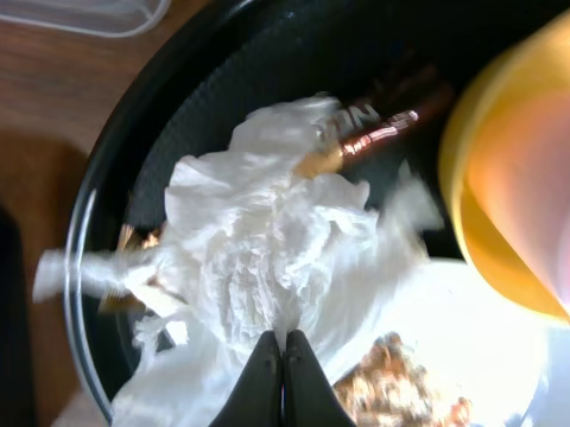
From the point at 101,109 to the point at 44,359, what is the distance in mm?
150

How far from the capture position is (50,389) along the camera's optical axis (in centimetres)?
22.7

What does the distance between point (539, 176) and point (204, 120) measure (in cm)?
12.7

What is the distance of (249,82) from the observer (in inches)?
6.42

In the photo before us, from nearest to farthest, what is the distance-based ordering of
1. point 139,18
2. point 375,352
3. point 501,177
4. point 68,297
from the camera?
1. point 501,177
2. point 139,18
3. point 68,297
4. point 375,352

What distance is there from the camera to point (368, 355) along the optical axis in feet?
0.67

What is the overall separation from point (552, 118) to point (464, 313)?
0.383ft

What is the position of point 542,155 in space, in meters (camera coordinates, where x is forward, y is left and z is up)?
(0.106, -0.071, 0.016)

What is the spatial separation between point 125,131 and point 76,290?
80mm

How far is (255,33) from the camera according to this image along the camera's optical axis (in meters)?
0.15

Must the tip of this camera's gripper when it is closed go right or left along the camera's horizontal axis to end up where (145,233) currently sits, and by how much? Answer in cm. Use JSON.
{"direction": "left", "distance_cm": 6.7}

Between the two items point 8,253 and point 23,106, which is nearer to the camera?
point 23,106

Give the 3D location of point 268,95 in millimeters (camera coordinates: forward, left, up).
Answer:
(165, 7, 50)

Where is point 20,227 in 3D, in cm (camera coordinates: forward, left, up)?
(19.1, 13.1, -0.7)

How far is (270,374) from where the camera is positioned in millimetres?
70

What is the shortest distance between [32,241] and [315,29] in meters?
0.17

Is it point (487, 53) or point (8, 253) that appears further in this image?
point (8, 253)

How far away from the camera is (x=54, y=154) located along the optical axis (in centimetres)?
17.8

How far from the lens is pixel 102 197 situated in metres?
0.17

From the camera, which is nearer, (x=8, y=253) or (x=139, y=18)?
(x=139, y=18)

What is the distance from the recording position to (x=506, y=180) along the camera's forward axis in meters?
0.12

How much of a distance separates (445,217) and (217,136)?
0.11 meters

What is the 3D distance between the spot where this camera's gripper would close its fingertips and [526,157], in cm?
8.9

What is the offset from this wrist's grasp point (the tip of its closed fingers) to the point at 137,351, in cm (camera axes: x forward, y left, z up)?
(11.7, 8.1, -4.2)

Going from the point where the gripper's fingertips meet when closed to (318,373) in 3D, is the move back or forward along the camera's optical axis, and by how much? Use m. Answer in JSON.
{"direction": "back", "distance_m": 0.025}

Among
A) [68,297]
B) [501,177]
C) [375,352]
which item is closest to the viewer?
[501,177]

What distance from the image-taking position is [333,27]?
0.15 meters
